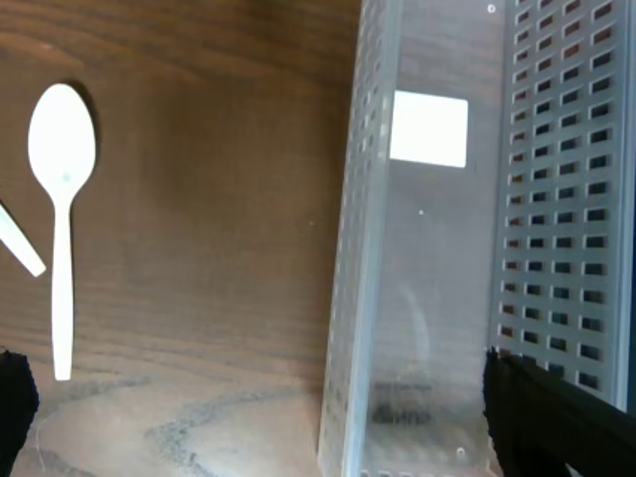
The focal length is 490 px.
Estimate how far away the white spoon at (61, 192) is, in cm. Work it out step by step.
Actual span ≈ 17.3 cm
Edges: (61, 84), (61, 379)
Span in the image = 379 − 84 = 295 px
Depth = focal length × actual span / span in the image = 490 × 17.3 / 295 = 28.7 cm
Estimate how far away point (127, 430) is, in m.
0.280
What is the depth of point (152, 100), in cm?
29.7
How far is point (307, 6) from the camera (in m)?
0.315
